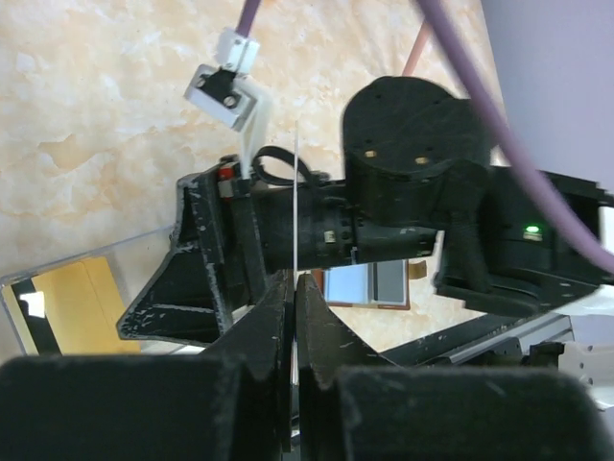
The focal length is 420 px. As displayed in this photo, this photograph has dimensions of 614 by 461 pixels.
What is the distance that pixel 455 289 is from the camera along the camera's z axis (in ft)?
0.760

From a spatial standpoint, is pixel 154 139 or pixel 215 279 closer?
pixel 215 279

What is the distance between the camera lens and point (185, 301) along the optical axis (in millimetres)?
245

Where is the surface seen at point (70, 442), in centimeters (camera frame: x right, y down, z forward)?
(-1.7, 1.5, 2.9)

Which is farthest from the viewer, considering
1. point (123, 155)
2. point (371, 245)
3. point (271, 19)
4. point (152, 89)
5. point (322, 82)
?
point (322, 82)

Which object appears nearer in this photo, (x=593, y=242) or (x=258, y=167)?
(x=593, y=242)

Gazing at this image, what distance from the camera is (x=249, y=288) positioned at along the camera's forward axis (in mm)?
232

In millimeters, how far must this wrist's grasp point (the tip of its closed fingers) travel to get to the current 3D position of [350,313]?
363

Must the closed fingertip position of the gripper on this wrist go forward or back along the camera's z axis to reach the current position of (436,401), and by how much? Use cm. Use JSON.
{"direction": "back", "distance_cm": 11.8}

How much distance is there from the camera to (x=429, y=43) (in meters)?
0.698

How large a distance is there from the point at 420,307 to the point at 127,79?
0.451 metres

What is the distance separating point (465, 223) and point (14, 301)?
0.296 meters

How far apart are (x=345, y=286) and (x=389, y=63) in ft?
1.168

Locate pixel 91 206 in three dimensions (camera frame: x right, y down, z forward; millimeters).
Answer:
(-183, -20, 344)

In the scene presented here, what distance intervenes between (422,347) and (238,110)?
1.460ft

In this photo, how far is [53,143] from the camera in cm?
33.4

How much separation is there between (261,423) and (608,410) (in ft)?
3.193

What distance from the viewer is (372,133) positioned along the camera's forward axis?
0.605ft

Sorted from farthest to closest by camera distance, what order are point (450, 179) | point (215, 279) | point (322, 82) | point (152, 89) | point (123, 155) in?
point (322, 82) → point (152, 89) → point (123, 155) → point (215, 279) → point (450, 179)

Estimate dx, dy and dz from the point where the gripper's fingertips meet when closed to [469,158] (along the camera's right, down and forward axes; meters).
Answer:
(0.072, -0.049, 0.025)

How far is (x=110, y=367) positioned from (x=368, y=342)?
0.500 meters

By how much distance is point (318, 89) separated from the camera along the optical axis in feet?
1.731

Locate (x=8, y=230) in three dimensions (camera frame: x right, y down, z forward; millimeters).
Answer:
(-228, 0, 306)

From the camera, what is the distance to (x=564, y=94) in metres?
0.787

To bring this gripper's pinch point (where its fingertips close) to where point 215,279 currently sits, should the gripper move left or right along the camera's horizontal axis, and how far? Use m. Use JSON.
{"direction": "left", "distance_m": 0.044}

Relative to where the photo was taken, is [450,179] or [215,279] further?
[215,279]

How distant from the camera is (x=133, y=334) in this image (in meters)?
0.259
